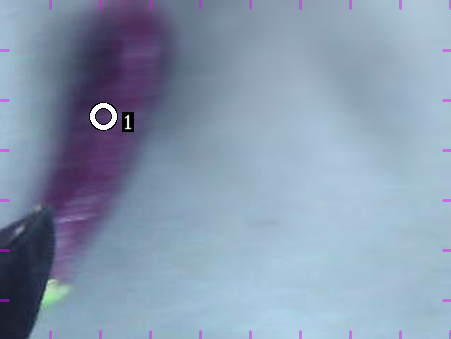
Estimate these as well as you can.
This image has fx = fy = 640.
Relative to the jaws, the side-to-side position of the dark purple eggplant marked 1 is 0.080 m to the left.
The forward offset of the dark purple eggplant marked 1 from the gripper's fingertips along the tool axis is 0.166 m.
